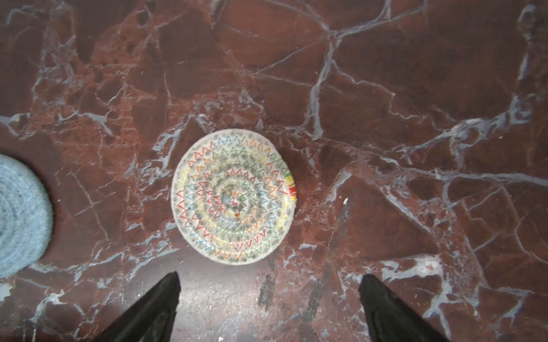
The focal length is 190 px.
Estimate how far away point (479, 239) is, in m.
0.162
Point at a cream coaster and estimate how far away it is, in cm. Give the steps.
Pixel: (235, 196)
Endpoints: (196, 142), (270, 253)
Span in pixels = sqrt((270 - 196)^2 + (253 - 142)^2) = 133 px
True span: about 10.7 cm
Depth = focal length * true span / span in pixels = 190 * 10.7 / 133 = 15.3 cm
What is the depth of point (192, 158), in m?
0.162
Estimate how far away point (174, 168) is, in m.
0.169
